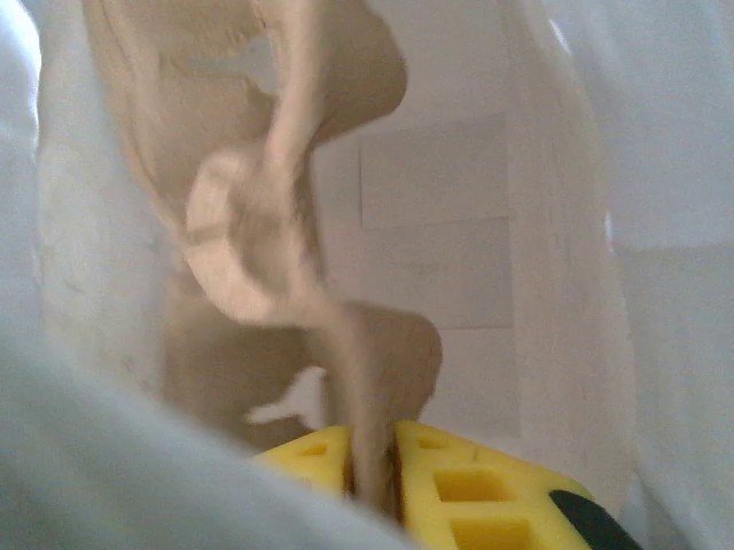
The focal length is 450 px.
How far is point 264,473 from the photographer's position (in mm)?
71

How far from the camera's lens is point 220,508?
0.201 ft

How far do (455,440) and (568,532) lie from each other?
2.8 cm

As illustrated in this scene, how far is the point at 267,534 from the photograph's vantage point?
0.060m

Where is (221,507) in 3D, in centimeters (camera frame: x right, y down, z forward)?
(-2.0, 3.2, 6.2)

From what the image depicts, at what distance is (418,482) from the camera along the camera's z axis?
0.217 ft

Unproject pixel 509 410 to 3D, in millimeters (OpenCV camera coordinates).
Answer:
(75, 72, 237)

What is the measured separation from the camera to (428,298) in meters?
0.257

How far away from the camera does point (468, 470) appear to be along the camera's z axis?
7.1 cm

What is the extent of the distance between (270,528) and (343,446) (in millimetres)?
21

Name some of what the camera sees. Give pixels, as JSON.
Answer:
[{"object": "tray", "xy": [264, 229]}]

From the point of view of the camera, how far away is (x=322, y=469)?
7.0 centimetres

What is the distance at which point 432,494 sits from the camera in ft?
0.209
